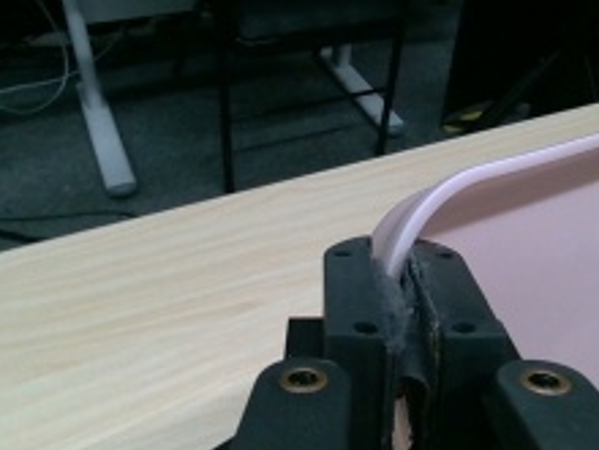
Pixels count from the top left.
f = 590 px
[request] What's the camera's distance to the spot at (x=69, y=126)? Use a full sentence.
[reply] The z-distance from the camera to the spot at (x=69, y=126) is 164.8 centimetres.
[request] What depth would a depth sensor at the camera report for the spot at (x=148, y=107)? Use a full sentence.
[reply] The distance from the camera to the spot at (x=148, y=107) comes out to 173.7 centimetres.
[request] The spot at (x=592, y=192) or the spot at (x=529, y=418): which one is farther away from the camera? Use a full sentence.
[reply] From the camera's viewpoint, the farther of the spot at (x=592, y=192) and the spot at (x=529, y=418) is the spot at (x=592, y=192).
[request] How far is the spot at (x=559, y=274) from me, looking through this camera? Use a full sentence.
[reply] The camera sees the spot at (x=559, y=274) at a depth of 15.8 centimetres.
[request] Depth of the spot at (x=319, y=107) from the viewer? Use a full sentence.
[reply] The z-distance from the camera to the spot at (x=319, y=107) is 177.3 centimetres.
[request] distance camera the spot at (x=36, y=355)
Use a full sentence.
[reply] The camera sees the spot at (x=36, y=355) at a depth of 36.9 centimetres.
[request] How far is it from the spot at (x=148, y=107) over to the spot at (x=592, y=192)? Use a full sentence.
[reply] The vector from the spot at (x=148, y=107) to the spot at (x=592, y=192) has a length of 168.9 centimetres.
